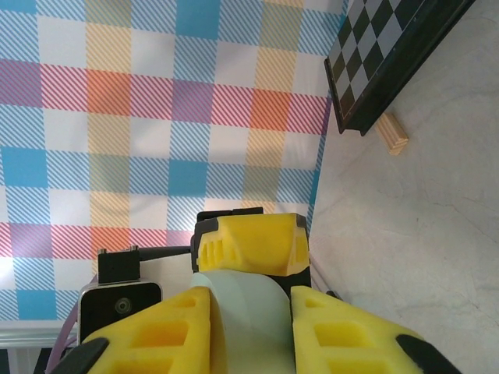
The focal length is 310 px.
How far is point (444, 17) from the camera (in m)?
0.34
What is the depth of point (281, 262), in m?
0.11
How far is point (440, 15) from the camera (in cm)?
33.4
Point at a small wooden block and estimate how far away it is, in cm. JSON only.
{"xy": [391, 132], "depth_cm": 42.0}
